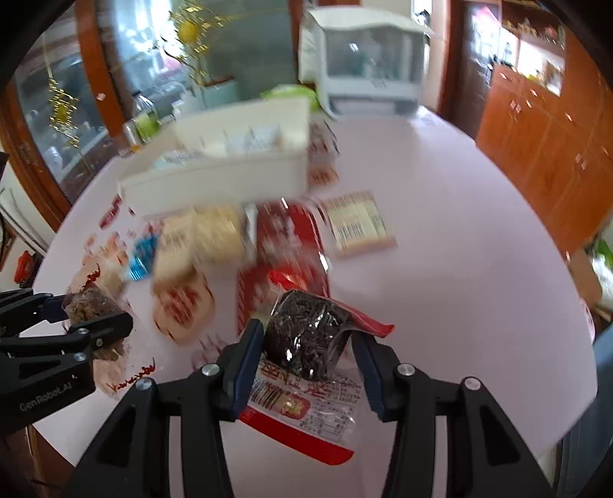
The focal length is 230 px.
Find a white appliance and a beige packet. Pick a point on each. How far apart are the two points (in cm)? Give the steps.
White appliance: at (364, 66), depth ~ 37.9 cm
Beige packet: at (358, 225), depth ~ 26.4 cm
Difference across the image ~ 41.0 cm
Depth difference = 37.9 - 26.4 = 11.5 cm
Straight-line distance = sqrt(difference across the image**2 + depth difference**2) = sqrt(41.0**2 + 11.5**2) = 42.6 cm
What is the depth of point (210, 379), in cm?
6.8
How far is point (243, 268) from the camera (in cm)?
25.7
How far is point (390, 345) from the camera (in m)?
0.200
